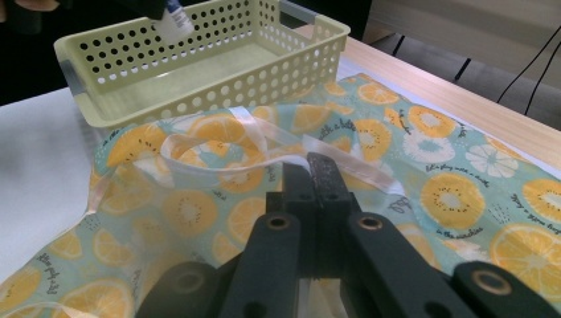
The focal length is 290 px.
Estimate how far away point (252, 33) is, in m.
0.49
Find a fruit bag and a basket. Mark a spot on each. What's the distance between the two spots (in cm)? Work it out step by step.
Fruit bag: pixel (453, 195), depth ≈ 25.1 cm
Basket: pixel (156, 89), depth ≈ 40.9 cm
Difference in the image plane ≈ 35.3 cm
Depth difference = 40.9 - 25.1 = 15.8 cm
Total distance = sqrt(difference in the image plane^2 + depth difference^2) = sqrt(35.3^2 + 15.8^2) = 38.7 cm
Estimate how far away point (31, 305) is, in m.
0.19
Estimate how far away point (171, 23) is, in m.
0.26
